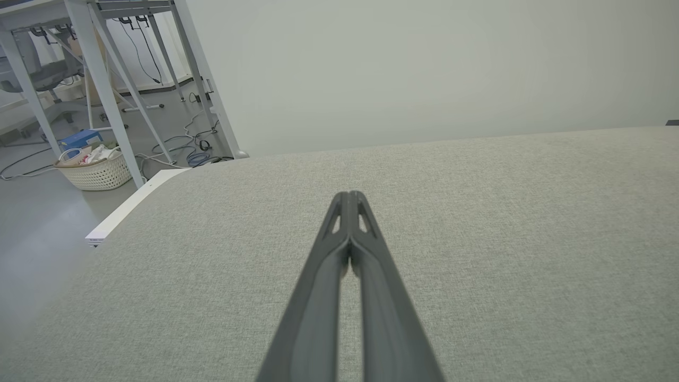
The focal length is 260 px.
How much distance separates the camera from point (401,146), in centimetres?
47.4 cm
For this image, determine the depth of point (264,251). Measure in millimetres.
286 mm
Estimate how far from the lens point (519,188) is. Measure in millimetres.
320 mm
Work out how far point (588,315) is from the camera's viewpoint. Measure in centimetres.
19.5 cm
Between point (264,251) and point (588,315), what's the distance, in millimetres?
296 mm
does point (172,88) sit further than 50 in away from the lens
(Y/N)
Y
